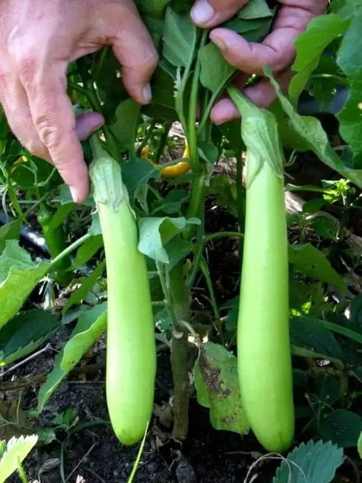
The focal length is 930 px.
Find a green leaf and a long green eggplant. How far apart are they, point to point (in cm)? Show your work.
Green leaf: pixel (74, 349), depth ≈ 69.3 cm
Long green eggplant: pixel (125, 308), depth ≈ 65.4 cm
Gap in the image plane ≈ 5.3 cm
Depth gap = 69.3 − 65.4 = 3.9 cm
Straight-line distance = √(gap in the image plane² + depth gap²) = √(5.3² + 3.9²) = 6.6 cm
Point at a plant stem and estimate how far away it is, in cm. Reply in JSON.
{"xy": [181, 352], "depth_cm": 81.0}
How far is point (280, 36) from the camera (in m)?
0.695
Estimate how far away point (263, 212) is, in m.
0.642
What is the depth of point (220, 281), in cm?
111.1
